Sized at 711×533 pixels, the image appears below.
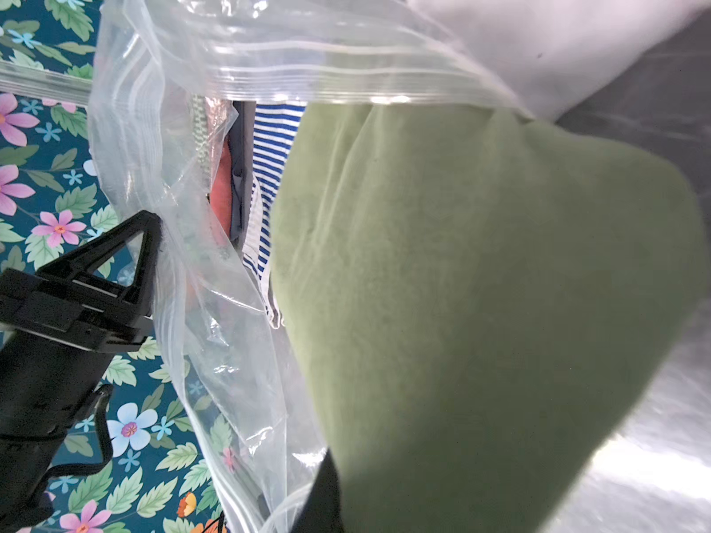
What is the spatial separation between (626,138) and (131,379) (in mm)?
804

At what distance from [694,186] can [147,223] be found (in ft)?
1.054

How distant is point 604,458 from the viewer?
0.415ft

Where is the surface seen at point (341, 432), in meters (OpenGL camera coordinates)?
(-0.004, -0.042, -0.082)

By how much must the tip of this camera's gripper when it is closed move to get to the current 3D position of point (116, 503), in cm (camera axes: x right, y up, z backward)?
(-46.0, -37.4, -49.4)

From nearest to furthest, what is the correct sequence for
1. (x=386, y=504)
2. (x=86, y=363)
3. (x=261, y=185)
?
(x=386, y=504)
(x=86, y=363)
(x=261, y=185)

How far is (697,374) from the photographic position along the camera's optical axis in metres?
0.103

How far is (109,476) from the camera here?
590 millimetres

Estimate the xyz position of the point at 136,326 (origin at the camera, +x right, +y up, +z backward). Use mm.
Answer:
(-163, -41, -228)

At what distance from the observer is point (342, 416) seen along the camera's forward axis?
0.084m

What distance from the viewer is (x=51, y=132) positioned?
591 mm

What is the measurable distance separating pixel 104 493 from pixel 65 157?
23.91 inches

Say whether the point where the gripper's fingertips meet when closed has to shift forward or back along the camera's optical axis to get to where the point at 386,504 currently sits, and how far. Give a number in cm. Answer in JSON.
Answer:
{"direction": "back", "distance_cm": 3.3}

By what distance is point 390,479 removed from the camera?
67mm

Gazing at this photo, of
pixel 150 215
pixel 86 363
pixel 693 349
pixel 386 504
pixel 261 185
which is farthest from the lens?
pixel 261 185

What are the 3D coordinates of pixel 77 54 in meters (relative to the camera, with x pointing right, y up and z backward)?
(-0.489, 0.348, -0.531)

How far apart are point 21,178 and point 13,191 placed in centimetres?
2.5

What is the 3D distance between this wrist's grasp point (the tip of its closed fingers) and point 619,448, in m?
0.112

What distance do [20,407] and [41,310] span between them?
56 mm

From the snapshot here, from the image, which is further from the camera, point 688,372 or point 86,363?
point 86,363

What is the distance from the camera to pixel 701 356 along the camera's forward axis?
4.00 inches

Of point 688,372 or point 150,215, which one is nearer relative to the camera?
point 688,372

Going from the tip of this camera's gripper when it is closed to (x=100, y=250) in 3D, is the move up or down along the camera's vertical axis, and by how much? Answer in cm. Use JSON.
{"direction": "up", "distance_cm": 6.0}

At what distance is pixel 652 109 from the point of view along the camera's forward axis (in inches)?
4.09

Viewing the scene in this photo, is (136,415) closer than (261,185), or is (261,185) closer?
(261,185)

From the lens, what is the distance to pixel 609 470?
0.412 feet
